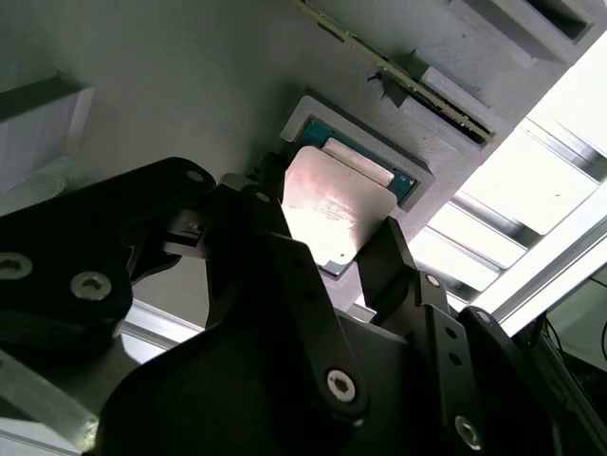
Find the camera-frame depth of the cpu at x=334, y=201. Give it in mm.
147 mm

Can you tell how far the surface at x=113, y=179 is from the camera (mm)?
94 mm

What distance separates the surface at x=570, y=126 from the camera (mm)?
146 mm

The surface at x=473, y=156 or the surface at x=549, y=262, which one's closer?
the surface at x=473, y=156

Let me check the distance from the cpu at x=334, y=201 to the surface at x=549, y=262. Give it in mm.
116 mm

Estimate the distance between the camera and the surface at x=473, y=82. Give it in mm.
133 mm

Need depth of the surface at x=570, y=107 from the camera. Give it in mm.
142 mm

